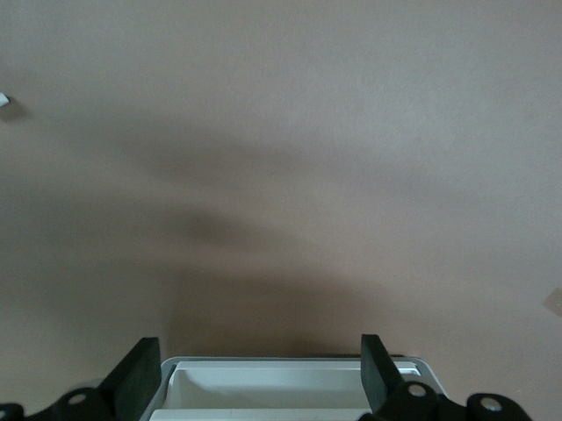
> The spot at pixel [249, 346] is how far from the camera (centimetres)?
36.7 cm
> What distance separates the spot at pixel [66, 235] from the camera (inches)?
13.1 in
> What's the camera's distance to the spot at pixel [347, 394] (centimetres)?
35.1 cm
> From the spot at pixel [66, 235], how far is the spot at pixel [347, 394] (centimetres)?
32.6 cm
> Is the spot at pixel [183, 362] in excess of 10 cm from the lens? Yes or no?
Yes
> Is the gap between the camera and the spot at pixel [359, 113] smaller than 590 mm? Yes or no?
Yes
